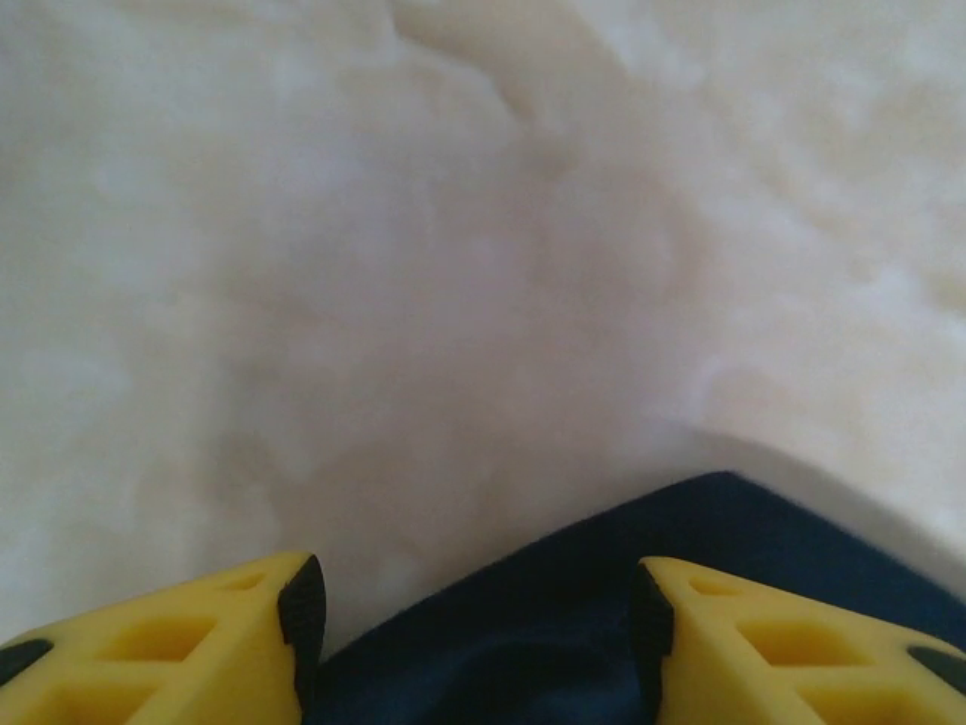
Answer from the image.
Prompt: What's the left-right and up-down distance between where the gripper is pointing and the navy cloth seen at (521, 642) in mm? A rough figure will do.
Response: Right: 7 mm, down: 14 mm

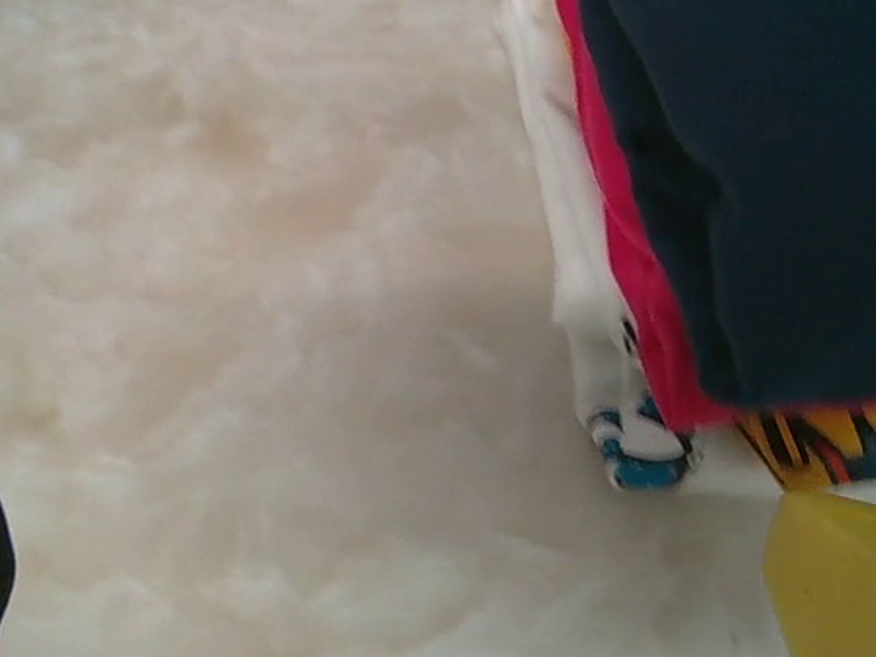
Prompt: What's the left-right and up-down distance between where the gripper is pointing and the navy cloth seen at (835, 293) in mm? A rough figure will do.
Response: Right: 78 mm, up: 7 mm

